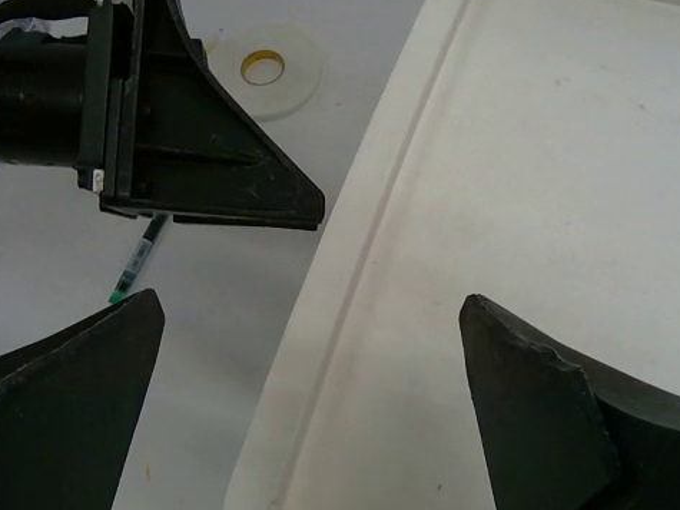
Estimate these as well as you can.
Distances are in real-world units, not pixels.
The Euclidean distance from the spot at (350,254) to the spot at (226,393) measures 10.6 inches.
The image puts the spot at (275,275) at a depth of 17.8 inches.
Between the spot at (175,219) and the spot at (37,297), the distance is 10.1 inches.
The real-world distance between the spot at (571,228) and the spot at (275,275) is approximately 11.5 inches.
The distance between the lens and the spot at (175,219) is 10.8 inches.
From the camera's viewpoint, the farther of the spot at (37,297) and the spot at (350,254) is the spot at (37,297).
